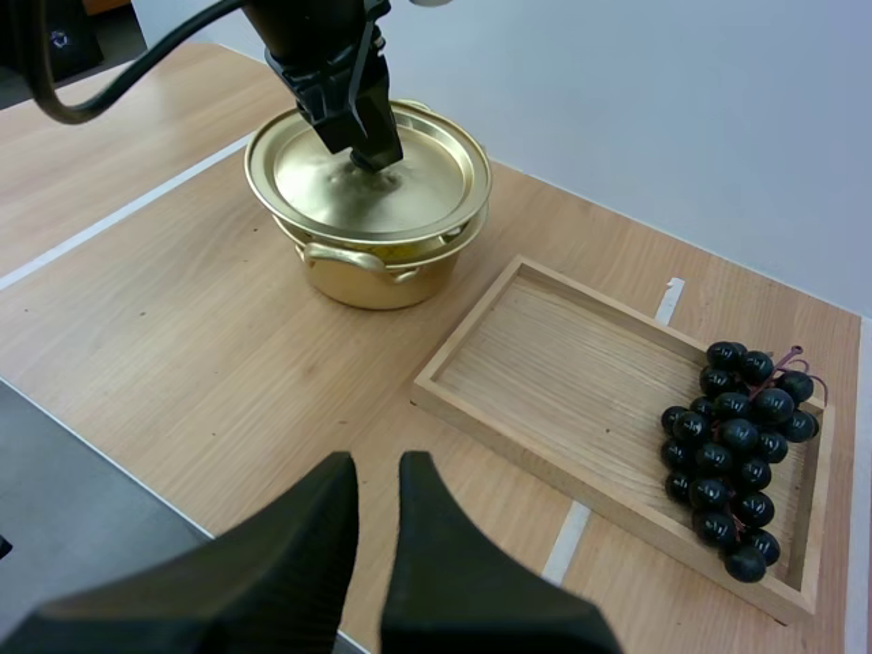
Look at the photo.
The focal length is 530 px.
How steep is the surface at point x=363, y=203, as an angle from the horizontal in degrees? 8°
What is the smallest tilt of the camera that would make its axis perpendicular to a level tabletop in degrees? 40°
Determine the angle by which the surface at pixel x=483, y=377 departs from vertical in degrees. 90°
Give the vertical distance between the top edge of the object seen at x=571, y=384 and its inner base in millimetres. 16 mm
